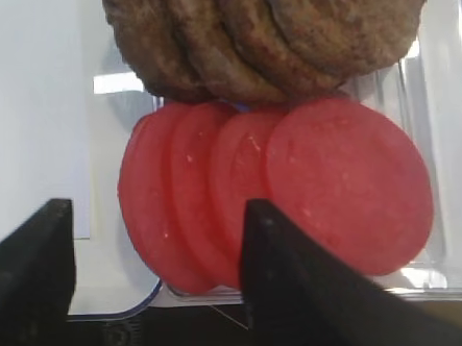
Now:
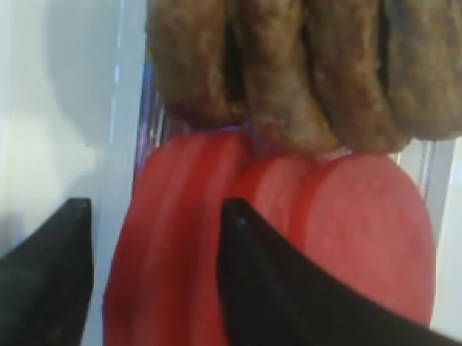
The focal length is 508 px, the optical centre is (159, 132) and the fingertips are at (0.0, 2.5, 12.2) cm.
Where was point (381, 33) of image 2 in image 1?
[269, 12]
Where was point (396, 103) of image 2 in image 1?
[299, 52]
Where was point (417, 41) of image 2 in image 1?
[284, 8]
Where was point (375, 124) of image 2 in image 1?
[289, 69]
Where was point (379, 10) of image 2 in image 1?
out of view
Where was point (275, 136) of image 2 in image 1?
[225, 93]
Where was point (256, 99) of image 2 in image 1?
[202, 72]
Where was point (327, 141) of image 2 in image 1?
[268, 90]
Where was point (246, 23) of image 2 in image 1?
[178, 28]
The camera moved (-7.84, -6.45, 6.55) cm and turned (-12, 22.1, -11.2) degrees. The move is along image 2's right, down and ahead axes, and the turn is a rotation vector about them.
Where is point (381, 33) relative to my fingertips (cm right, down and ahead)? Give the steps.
In image 1: (269, 12)
Lens distortion: small
Corrected for the turn = (269, 12) rotated by (12, -22.1, 11.2) degrees = (105, -99)
Disparity in x = 105 - 381 = -276 px
Pixels from centre = 105 - 159 = -54 px
Depth = (focal length · move right - pixels from centre · move ahead) / disparity = (508 · (-7.84) - (-54) · 6.55) / (-276) = (-3982.72 - (-353.7)) / (-276) = -3629.02 / (-276) = 13.1 cm
Right of the camera = (x - centre x) · depth / focal length = (381 - 159) · 13.1 / 508 = 5.7 cm
Down from the camera = (y - centre y) · depth / focal length = (33 - 132) · 13.1 / 508 = -2.6 cm
Offset = (right, down, depth) - fingertips = (5.7, -2.6, 13.1) - (0.0, 2.5, 12.2) = (5.7, -5.1, 0.9) cm
Between the fingers? no
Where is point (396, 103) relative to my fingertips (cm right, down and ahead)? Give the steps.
In image 1: (299, 52)
Lens distortion: small
Corrected for the turn = (299, 52) rotated by (12, -22.1, 11.2) degrees = (126, -47)
Disparity in x = 126 - 396 = -270 px
Pixels from centre = 126 - 159 = -33 px
Depth = (focal length · move right - pixels from centre · move ahead) / disparity = (508 · (-7.84) - (-33) · 6.55) / (-270) = (-3982.72 - (-216.15)) / (-270) = -3766.57 / (-270) = 14.0 cm
Right of the camera = (x - centre x) · depth / focal length = (396 - 159) · 14.0 / 508 = 6.5 cm
Down from the camera = (y - centre y) · depth / focal length = (103 - 132) · 14.0 / 508 = -0.8 cm
Offset = (right, down, depth) - fingertips = (6.5, -0.8, 14.0) - (0.0, 2.5, 12.2) = (6.5, -3.3, 1.8) cm
Between the fingers? no
